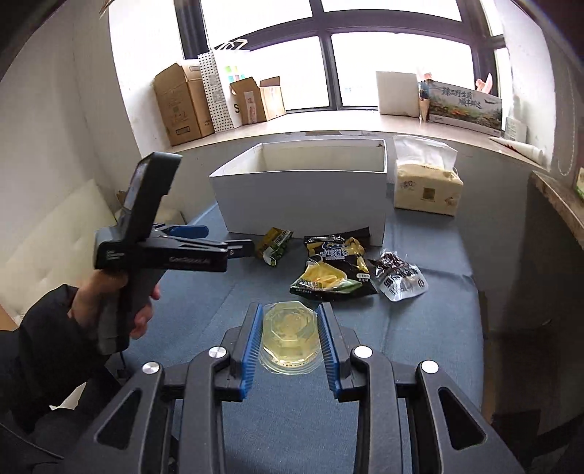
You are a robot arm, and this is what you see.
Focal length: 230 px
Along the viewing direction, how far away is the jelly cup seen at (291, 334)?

around 0.121 metres

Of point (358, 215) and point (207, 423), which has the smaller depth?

point (207, 423)

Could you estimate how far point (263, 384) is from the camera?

around 0.202 metres

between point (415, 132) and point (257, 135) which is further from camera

point (257, 135)

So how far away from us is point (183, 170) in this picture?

around 0.750 metres

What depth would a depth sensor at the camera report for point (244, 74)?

around 0.812 metres

